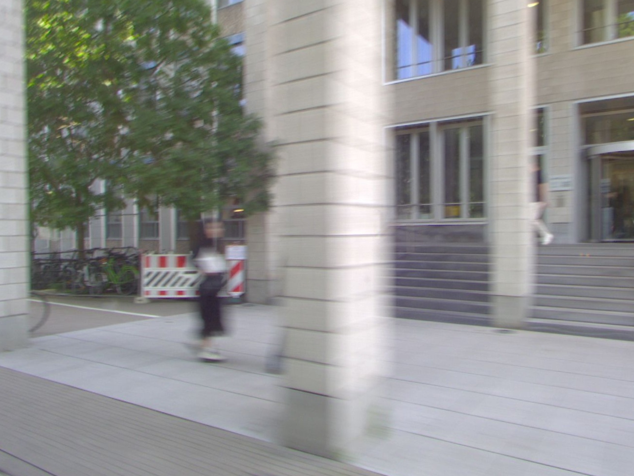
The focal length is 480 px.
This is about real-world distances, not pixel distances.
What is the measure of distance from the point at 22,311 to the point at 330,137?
5.58 meters

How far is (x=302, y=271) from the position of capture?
3.25 m

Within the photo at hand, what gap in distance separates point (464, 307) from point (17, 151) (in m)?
7.13

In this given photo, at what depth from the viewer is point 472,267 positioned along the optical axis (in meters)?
9.54

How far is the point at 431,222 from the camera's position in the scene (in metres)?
14.0

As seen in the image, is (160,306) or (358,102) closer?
(358,102)

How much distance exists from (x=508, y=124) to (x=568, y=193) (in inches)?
216

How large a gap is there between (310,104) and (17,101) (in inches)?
208

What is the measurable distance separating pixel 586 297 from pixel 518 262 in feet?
4.64

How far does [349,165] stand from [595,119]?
574 inches

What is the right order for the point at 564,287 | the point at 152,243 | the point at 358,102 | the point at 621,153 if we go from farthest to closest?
the point at 152,243 → the point at 621,153 → the point at 564,287 → the point at 358,102

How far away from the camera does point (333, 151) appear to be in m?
3.06

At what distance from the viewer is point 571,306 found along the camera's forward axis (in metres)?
7.62

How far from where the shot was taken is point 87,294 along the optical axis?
12854 mm

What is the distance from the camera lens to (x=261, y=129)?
10.3m

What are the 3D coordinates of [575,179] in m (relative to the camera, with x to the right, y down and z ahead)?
(6.54, -1.41, 11.70)

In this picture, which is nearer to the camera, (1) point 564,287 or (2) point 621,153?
(1) point 564,287

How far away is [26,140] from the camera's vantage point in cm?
670

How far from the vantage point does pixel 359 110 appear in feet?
10.6

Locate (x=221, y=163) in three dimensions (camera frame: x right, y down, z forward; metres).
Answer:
(-1.95, -1.49, 10.08)

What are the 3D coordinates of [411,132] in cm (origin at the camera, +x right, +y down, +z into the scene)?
(295, -314, 1475)

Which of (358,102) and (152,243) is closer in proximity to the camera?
(358,102)

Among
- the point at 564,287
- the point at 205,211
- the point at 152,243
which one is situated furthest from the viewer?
the point at 152,243
